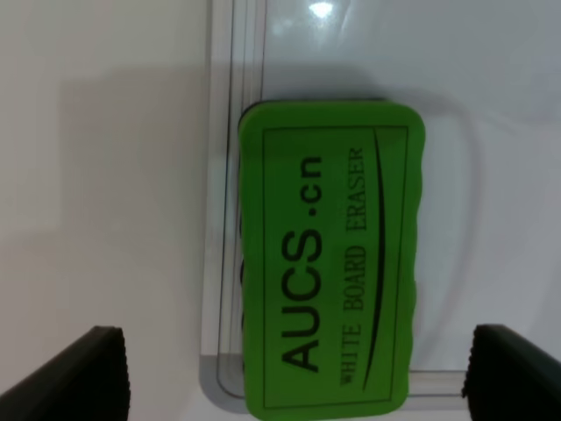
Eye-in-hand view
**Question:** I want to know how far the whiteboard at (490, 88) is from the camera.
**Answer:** 17.7 centimetres

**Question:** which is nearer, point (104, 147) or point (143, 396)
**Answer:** point (104, 147)

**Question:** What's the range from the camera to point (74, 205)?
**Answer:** 17.6 centimetres

